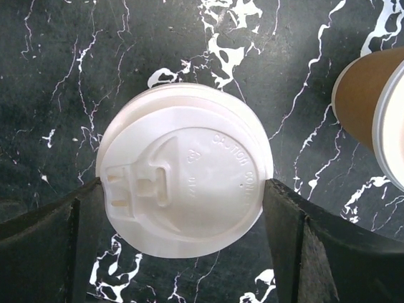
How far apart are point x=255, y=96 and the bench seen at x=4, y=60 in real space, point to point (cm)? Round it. 19 cm
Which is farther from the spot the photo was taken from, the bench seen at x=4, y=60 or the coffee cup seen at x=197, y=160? The bench
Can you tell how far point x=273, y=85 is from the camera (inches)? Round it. 9 in
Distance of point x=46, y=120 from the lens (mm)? 235 mm
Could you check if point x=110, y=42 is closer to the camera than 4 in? No
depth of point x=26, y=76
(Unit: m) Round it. 0.22 m
